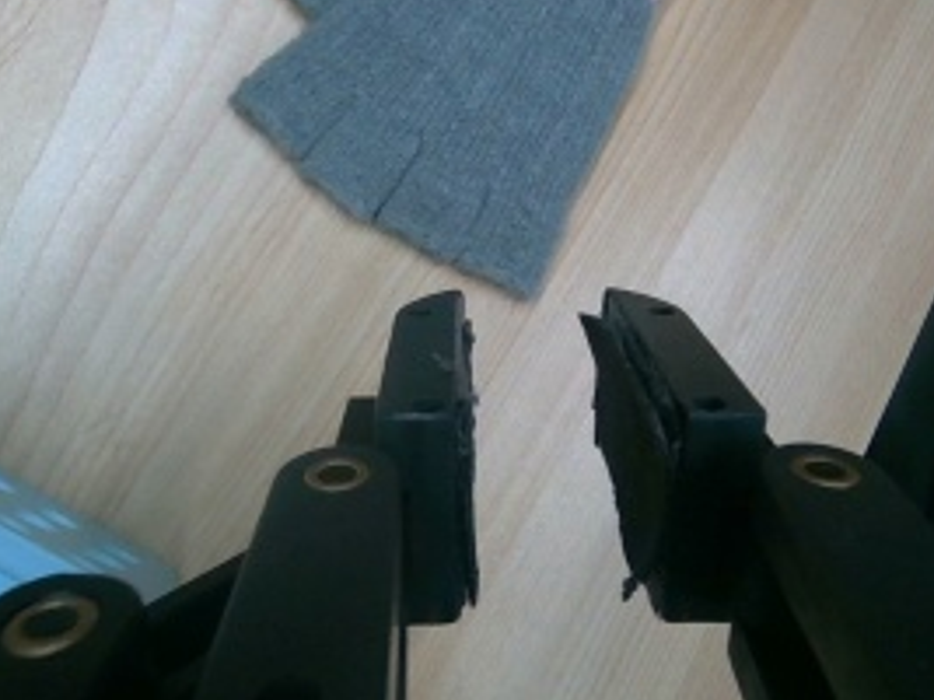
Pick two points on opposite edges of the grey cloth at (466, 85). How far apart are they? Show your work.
True size ≈ 8.6 cm
Edges: (317, 18), (600, 146)
Size in pixels = sqrt((600 - 317)^2 + (146 - 18)^2) = 311 px
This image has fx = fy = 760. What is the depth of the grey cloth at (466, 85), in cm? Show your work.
Depth = focal length * true size / size in pixels = 760 * 8.6 / 311 = 21.0 cm
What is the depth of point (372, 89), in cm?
20.6
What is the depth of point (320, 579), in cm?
6.2
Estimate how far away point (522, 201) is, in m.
0.212
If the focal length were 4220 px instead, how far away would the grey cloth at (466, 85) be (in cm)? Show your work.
Depth = focal length * true size / size in pixels = 4220 * 8.6 / 311 = 116.7 cm
